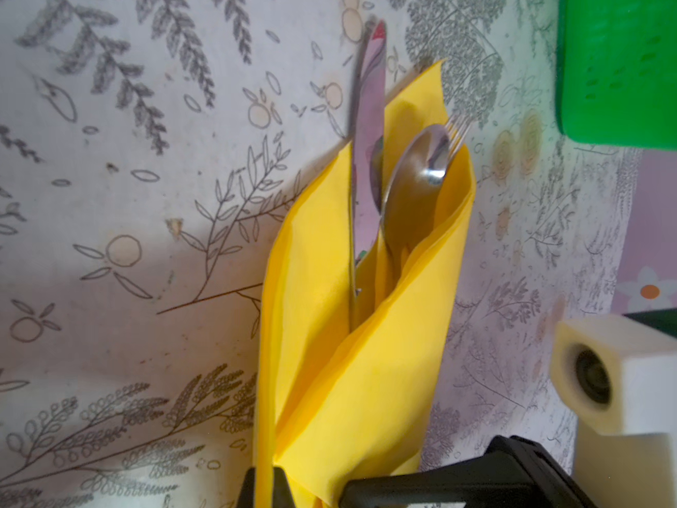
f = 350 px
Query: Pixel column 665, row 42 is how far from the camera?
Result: About 240 mm from the camera.
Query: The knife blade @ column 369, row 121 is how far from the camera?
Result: About 141 mm from the camera.
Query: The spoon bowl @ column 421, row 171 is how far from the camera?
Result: About 154 mm from the camera.
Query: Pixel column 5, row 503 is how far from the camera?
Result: About 63 mm from the camera.
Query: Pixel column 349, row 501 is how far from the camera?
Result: About 144 mm from the camera.
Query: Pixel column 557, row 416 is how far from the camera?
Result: About 443 mm from the camera.
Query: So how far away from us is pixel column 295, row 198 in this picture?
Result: I'd estimate 122 mm.
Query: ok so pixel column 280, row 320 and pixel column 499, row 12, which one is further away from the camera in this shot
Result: It would be pixel column 499, row 12.
